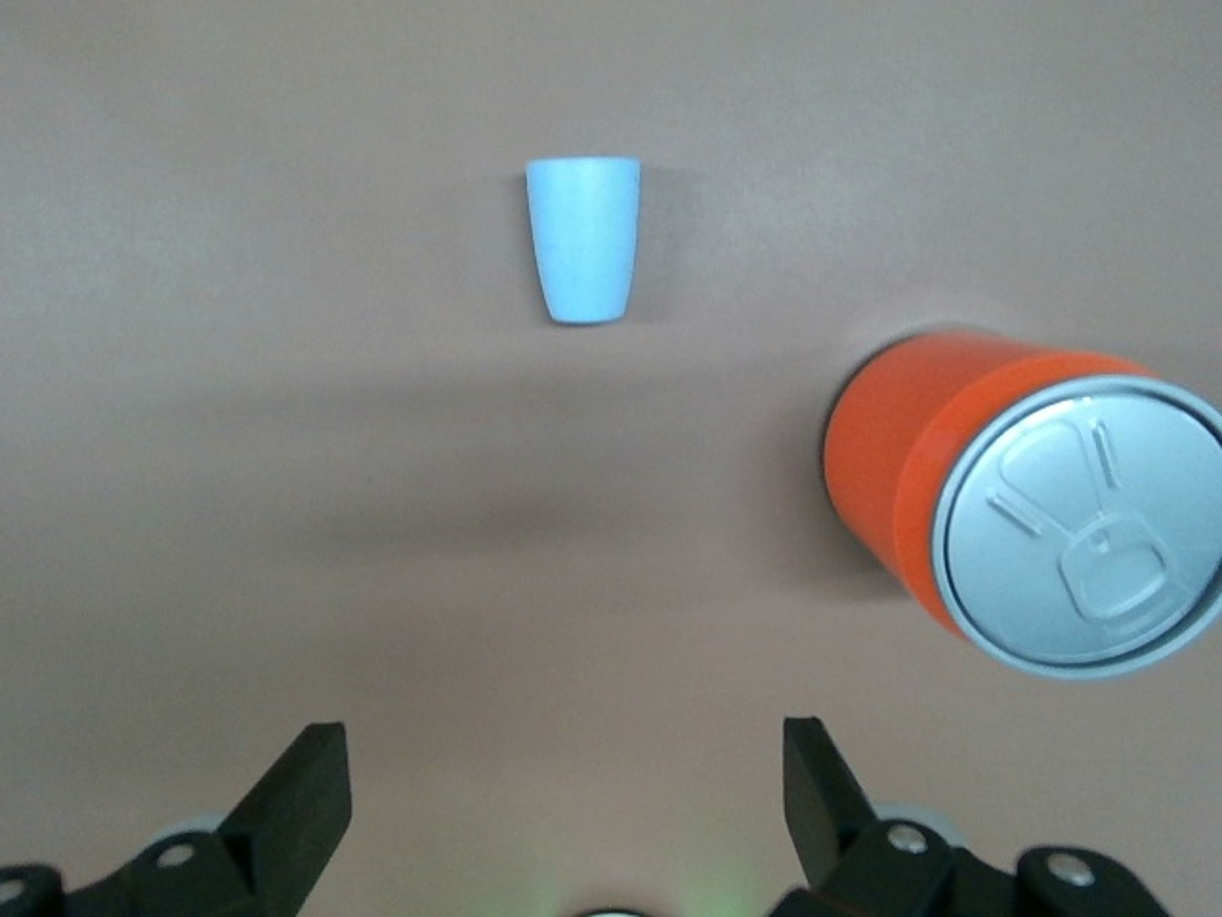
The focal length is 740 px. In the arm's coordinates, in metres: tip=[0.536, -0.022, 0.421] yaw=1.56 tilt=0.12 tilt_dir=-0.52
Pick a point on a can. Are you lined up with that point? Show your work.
Can: at (1033, 486)
Where the gripper would land: (629, 415)
Error right in the image ~ 0.214 m
Error up in the image ~ -0.003 m
Image right, in the arm's axes = (cos(yaw), sin(yaw)) = (cos(1.56), sin(1.56)) = (0.011, 1.000)
Image up, in the arm's axes = (-sin(yaw), cos(yaw)) = (-1.000, 0.011)
Move = error right * image right + error up * image up = 0.214 * (0.011, 1.000) + (-0.003) * (-1.000, 0.011) = (0.005, 0.214) m
New position = tip + move = (0.536, -0.022) + (0.005, 0.214) = (0.541, 0.192) m
Length of the move = sqrt(0.005**2 + 0.214**2) = 0.214 m
Lined up (within 0.02 m)? 0.214 >= 0.02, so no
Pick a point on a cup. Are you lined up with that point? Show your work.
Cup: at (583, 199)
Where the gripper would land: (629, 415)
Error right in the image ~ -0.027 m
Error up in the image ~ 0.154 m
Image right, in the arm's axes = (cos(yaw), sin(yaw)) = (cos(1.56), sin(1.56)) = (0.011, 1.000)
Image up, in the arm's axes = (-sin(yaw), cos(yaw)) = (-1.000, 0.011)
Move = error right * image right + error up * image up = -0.027 * (0.011, 1.000) + 0.154 * (-1.000, 0.011) = (-0.154, -0.025) m
New position = tip + move = (0.536, -0.022) + (-0.154, -0.025) = (0.382, -0.047) m
Length of the move = sqrt((-0.154)**2 + (-0.025)**2) = 0.156 m
Lined up (within 0.02 m)? 0.156 >= 0.02, so no
